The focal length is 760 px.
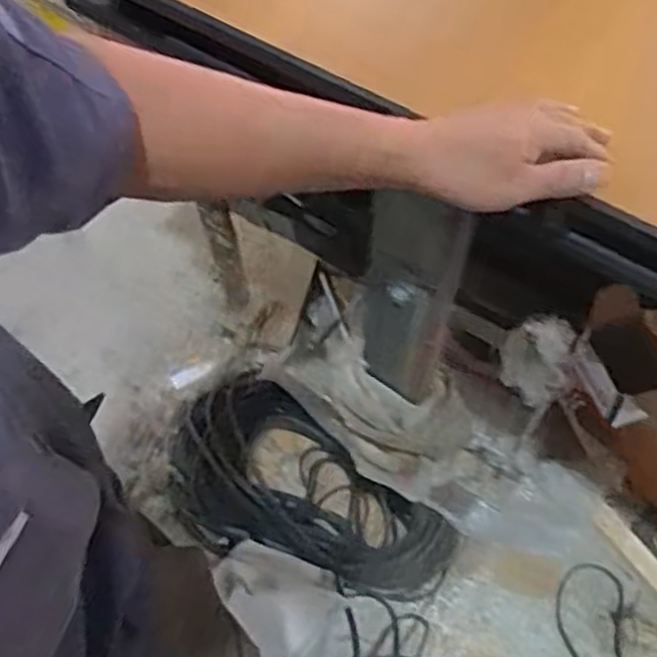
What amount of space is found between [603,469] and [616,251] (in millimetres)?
944

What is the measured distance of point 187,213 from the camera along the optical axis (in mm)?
1847

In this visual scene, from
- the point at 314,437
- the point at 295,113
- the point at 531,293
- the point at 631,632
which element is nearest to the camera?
the point at 295,113

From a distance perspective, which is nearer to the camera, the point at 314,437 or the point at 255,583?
the point at 255,583

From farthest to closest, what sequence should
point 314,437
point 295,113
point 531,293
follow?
point 314,437, point 531,293, point 295,113

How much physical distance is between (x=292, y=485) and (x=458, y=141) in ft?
3.554

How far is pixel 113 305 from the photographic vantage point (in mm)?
1690

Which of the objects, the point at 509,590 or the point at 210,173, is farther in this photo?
the point at 509,590

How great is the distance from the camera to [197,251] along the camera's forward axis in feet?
6.106

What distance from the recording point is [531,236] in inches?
40.60

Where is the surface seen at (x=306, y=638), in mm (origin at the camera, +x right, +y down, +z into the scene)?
(-37, 533, 1305)

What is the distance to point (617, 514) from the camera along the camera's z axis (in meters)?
1.391

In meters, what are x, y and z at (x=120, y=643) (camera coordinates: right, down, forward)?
(-0.140, 0.214, 0.527)

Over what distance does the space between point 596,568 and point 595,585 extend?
31 mm

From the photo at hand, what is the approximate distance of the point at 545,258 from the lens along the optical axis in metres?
1.030

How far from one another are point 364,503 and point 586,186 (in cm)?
102.4

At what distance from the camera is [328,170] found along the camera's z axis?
49.6 cm

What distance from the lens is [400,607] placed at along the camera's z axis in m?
1.348

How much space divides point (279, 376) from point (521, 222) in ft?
2.228

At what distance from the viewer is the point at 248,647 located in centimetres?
75.2

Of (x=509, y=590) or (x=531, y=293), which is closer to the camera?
(x=531, y=293)

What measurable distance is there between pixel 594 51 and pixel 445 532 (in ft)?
2.812

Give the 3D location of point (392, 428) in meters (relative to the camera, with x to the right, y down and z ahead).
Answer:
(0.079, 0.124, 0.934)
